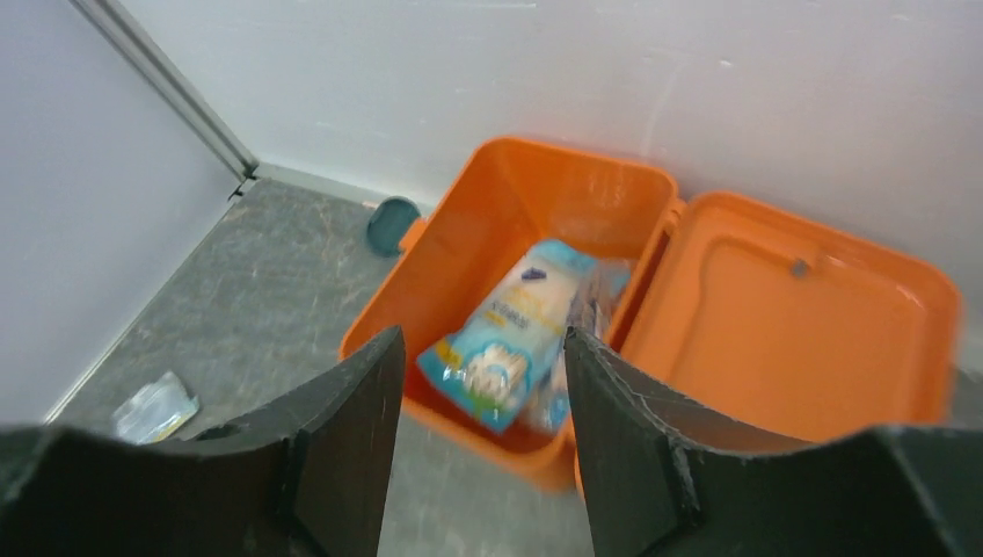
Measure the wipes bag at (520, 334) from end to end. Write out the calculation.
Real size ≈ 17.1 cm
Edge pixels: (454, 401), (595, 260)
Apparent size = √((595 − 454)² + (401 − 260)²) = 199 px
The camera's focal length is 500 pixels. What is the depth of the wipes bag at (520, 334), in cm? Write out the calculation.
Distance = focal length × real size ÷ apparent size = 500 × 17.1 ÷ 199 = 43.0 cm
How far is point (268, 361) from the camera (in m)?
0.49
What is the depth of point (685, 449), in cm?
6.1
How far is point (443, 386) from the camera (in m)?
0.39
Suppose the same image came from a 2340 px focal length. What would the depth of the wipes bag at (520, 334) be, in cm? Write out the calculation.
Distance = focal length × real size ÷ apparent size = 2340 × 17.1 ÷ 199 = 201.1 cm
